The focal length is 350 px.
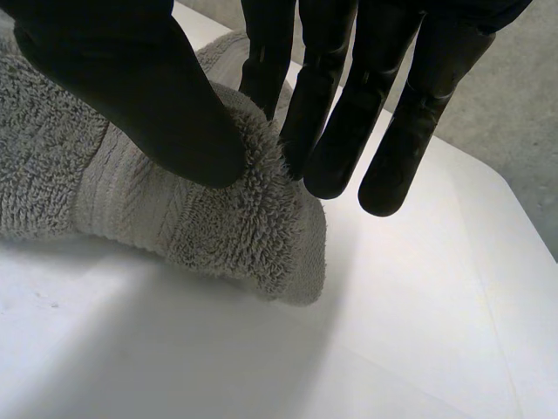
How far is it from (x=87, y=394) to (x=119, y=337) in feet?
0.07

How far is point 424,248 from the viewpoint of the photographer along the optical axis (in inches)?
11.12

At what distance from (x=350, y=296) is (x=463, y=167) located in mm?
440

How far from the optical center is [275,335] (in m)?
0.16

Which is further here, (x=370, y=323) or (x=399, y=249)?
(x=399, y=249)

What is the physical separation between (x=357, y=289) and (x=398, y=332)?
0.107ft

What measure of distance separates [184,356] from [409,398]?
0.11 meters

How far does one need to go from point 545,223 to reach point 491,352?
565 mm

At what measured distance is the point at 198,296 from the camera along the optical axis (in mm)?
159

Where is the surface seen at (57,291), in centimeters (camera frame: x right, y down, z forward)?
(-8.7, 3.4, 13.5)

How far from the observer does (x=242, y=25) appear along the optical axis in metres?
0.63

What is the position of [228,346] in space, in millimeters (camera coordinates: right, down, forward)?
(-20, 60, 148)

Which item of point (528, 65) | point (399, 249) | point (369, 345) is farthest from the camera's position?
point (528, 65)

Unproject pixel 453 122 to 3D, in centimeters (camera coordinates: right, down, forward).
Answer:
(31.6, -14.9, 60.7)

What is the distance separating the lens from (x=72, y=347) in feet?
0.40

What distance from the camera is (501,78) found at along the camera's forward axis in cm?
55.3

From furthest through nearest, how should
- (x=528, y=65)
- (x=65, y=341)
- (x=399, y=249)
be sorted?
(x=528, y=65), (x=399, y=249), (x=65, y=341)

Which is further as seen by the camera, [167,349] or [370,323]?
[370,323]

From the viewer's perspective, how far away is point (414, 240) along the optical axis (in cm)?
28.6

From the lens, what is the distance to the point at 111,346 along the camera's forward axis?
0.420ft

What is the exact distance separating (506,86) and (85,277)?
656mm

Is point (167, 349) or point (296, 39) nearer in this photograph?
point (167, 349)

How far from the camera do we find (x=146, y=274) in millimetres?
156
